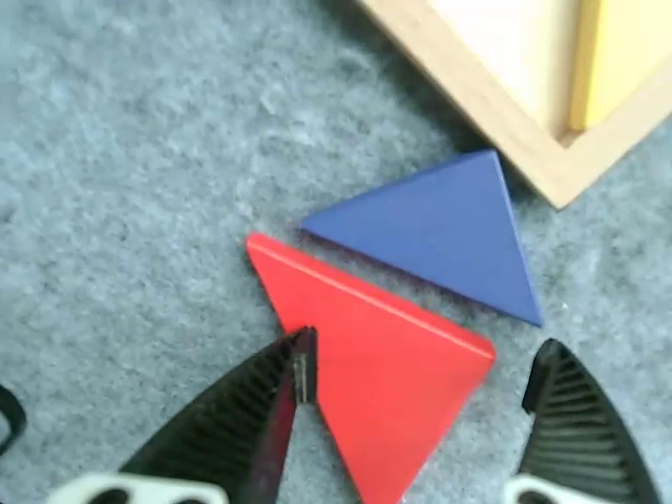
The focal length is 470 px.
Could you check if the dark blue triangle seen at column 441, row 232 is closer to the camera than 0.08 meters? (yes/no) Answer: no
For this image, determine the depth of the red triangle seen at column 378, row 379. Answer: 0.122 meters
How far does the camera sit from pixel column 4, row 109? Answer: 0.112 meters
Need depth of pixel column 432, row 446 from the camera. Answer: 0.127 meters
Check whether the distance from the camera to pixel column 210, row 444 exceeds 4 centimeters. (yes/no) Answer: yes
